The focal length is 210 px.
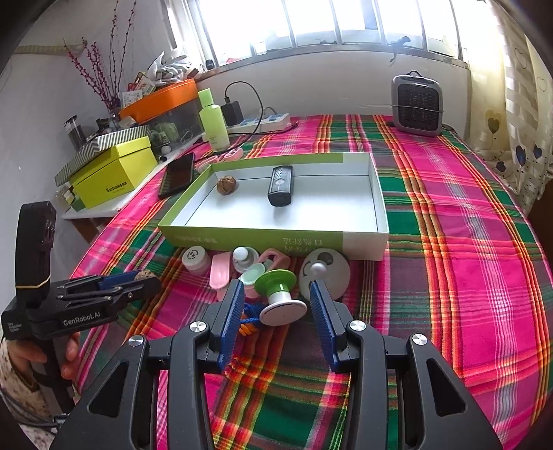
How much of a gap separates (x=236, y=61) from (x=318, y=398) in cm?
81.0

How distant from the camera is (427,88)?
0.874ft

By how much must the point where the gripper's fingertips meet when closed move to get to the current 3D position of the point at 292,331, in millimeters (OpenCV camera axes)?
(13, 37, 18)

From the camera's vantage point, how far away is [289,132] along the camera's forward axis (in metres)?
0.454

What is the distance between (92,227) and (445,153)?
4.243ft

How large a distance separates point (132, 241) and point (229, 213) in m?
0.174

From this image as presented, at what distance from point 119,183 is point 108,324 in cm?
40.4

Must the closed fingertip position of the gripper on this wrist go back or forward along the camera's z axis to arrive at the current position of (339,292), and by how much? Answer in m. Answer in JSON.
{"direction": "forward", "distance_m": 0.024}

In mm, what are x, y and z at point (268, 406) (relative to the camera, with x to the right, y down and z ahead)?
(-4, 117, 108)

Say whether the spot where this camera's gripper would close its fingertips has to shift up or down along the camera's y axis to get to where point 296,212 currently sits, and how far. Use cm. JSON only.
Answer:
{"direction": "up", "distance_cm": 6.0}

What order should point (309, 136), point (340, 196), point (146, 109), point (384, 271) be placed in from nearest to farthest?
point (384, 271) < point (340, 196) < point (309, 136) < point (146, 109)

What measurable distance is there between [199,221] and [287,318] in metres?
0.184

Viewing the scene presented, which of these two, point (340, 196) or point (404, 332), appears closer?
point (404, 332)

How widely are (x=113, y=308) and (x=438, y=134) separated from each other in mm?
582

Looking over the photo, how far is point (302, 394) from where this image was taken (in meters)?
0.110

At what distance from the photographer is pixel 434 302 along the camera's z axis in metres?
0.129

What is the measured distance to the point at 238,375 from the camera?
0.128 metres

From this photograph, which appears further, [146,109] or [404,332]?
[146,109]

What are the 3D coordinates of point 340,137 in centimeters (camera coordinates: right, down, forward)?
(13.1, -18.8, 37.8)

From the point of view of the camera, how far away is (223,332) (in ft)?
0.250

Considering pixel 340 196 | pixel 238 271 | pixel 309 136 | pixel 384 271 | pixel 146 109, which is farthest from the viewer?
pixel 146 109

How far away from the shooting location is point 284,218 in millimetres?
237

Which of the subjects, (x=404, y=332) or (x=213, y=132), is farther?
(x=213, y=132)

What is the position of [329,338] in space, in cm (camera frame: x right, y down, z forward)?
(2.2, 4.2, 7.6)

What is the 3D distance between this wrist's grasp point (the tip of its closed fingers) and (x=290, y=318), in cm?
3.0

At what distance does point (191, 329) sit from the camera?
74mm

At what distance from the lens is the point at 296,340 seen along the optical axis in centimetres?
14.1
